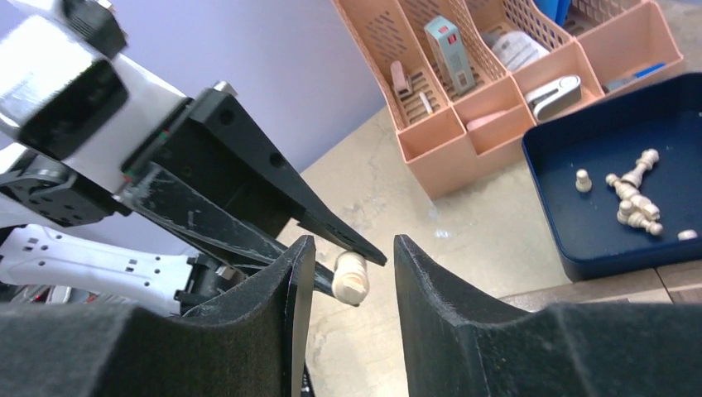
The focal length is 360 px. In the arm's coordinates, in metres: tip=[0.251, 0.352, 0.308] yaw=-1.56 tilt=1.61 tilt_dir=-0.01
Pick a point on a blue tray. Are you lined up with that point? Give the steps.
Blue tray: pixel (595, 140)
Going straight down, the gripper lands at: (513, 396)
Offset right in the picture ≈ 0.174 m
Offset up in the picture ≈ 0.261 m
Picture right, in the arm's axes = (cos(yaw), sin(yaw)) = (cos(-1.56), sin(-1.56)) = (0.011, -1.000)
Picture up, in the arm's axes = (-sin(yaw), cos(yaw)) = (1.000, 0.011)
Move = offset right * picture right + offset up * picture up = 0.174 * (0.011, -1.000) + 0.261 * (1.000, 0.011) = (0.263, -0.171) m
New position = tip + move = (0.251, 0.352) + (0.263, -0.171) = (0.514, 0.181) m
Distance to move = sqrt(0.263^2 + (-0.171)^2) = 0.314 m
Lined up (within 0.02 m)? 0.314 >= 0.02, so no
